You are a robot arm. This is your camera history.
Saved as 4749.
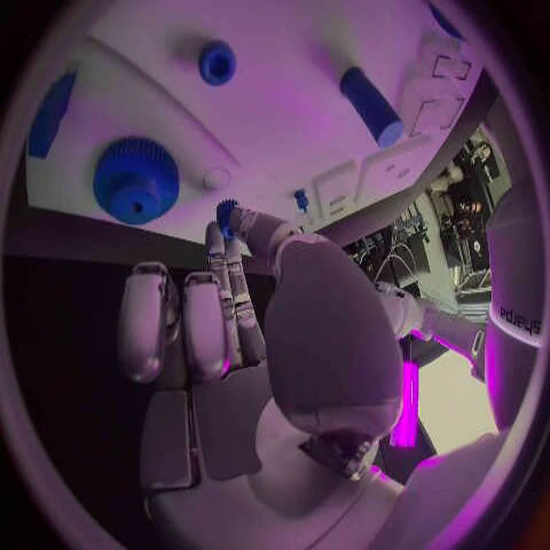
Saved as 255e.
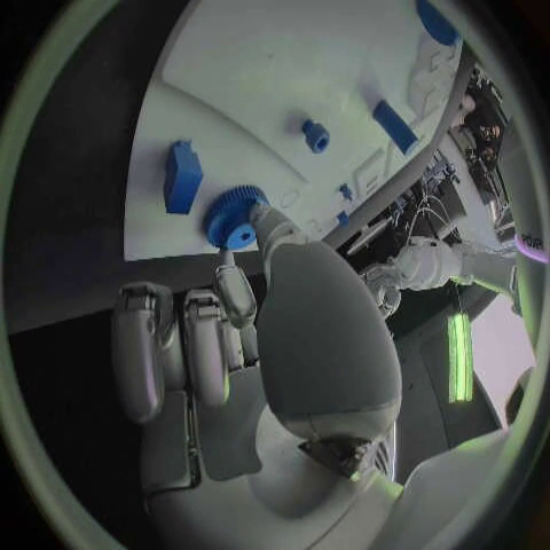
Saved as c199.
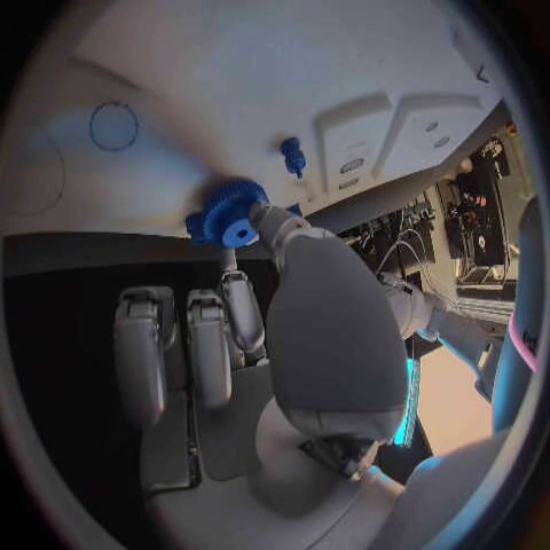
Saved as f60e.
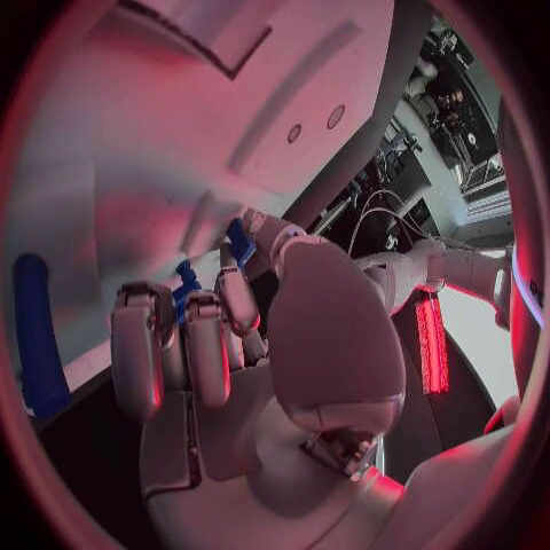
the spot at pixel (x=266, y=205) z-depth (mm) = 162
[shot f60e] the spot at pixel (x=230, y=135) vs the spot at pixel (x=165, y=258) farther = spot at pixel (x=165, y=258)
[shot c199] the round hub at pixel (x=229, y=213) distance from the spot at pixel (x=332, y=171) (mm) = 102
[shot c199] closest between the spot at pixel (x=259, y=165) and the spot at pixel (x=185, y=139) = spot at pixel (x=185, y=139)
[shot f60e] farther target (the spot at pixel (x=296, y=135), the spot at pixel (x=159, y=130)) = spot at pixel (x=296, y=135)
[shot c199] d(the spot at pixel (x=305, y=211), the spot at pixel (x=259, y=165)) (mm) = 142
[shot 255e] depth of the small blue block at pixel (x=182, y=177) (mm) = 55
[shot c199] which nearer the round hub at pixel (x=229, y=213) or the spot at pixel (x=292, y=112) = spot at pixel (x=292, y=112)
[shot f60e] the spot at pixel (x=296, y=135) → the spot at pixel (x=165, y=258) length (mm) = 124
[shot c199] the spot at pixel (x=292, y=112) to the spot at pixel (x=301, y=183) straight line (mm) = 84
